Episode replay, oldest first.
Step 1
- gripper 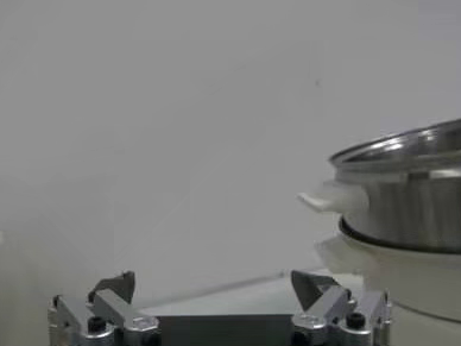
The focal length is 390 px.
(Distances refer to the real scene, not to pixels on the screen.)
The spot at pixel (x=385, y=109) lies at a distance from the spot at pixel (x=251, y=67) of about 244 mm.
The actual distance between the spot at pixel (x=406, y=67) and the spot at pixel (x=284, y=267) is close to 407 mm.
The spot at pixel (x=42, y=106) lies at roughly 695 mm from the camera.
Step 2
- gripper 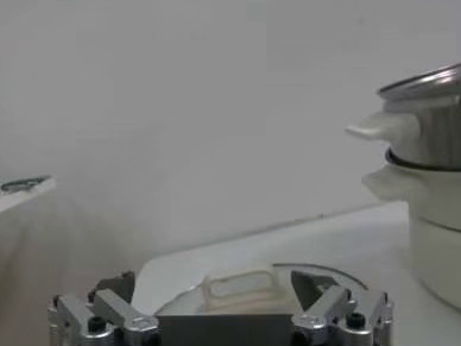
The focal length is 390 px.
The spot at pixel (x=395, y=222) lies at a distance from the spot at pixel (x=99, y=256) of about 564 mm.
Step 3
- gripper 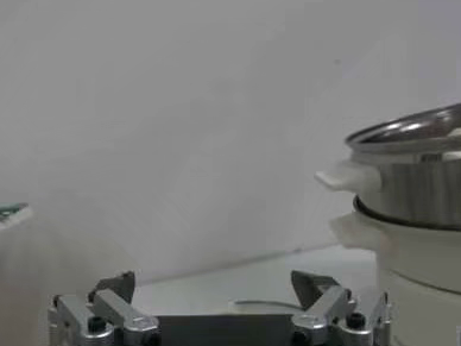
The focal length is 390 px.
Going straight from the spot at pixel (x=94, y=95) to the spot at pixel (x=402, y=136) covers 531 mm.
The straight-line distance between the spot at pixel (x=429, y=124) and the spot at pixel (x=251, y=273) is 366 mm.
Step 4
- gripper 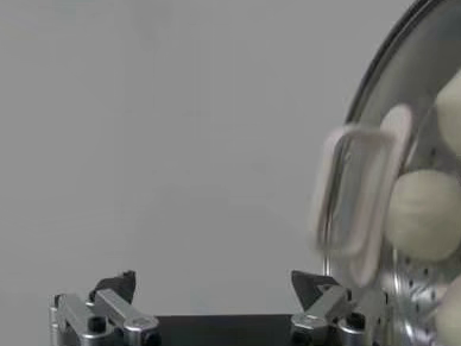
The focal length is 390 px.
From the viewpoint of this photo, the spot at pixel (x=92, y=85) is 561 mm away.
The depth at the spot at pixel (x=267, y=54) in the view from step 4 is 579 mm.
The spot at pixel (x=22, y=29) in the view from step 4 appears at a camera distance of 549 mm.
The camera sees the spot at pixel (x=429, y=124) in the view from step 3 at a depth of 520 mm.
